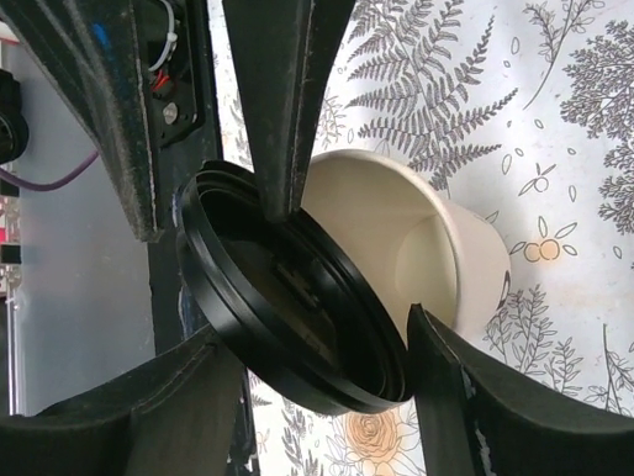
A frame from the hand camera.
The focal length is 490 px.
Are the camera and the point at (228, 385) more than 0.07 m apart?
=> Yes
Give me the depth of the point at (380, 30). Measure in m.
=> 0.303 m
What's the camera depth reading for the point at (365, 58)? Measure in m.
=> 0.309 m
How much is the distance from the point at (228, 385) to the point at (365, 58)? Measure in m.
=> 0.244 m
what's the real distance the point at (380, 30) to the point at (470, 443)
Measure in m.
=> 0.276 m
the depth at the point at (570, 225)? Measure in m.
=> 0.219 m
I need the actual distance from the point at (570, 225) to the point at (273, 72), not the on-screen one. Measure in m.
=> 0.162 m
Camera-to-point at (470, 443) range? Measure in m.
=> 0.082 m
